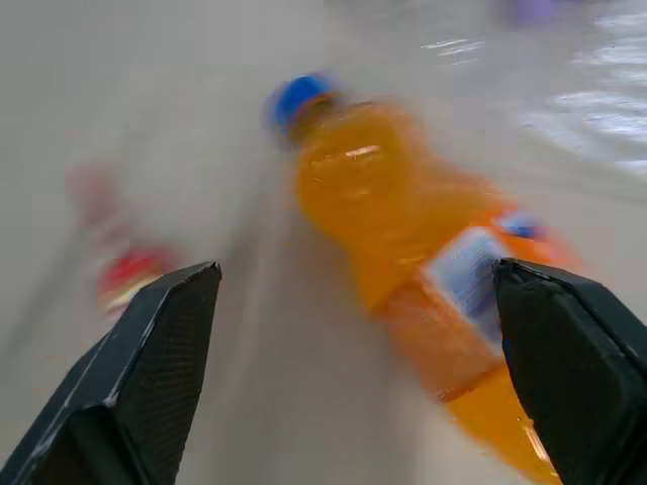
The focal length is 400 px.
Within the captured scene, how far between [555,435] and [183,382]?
0.069 meters

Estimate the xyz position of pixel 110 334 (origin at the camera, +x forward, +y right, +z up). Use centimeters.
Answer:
(6.5, -3.4, -1.5)

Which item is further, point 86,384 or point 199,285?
point 199,285

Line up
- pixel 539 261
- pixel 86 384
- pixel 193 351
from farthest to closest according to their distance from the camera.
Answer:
1. pixel 539 261
2. pixel 193 351
3. pixel 86 384

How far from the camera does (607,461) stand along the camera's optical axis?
61 mm

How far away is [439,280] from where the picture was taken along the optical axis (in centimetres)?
10.0

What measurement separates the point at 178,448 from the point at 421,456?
0.076m

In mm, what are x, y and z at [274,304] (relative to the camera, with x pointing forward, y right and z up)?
(134, -15, -21)

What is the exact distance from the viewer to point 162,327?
6.9cm

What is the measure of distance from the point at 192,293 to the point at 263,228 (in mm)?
68

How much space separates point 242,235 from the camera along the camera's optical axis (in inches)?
5.80

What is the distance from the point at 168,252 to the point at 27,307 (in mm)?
50

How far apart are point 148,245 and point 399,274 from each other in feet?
0.300

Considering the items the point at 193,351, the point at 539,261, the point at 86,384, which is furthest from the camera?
the point at 539,261

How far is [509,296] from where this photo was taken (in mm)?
90

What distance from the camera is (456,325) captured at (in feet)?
0.320

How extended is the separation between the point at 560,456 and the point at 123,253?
13.8cm

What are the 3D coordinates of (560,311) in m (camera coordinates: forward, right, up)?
(0.071, 0.043, -0.012)

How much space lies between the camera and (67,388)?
58 millimetres

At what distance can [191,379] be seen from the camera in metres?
0.078

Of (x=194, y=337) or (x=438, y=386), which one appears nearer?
(x=194, y=337)

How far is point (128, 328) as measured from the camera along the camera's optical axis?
66 mm
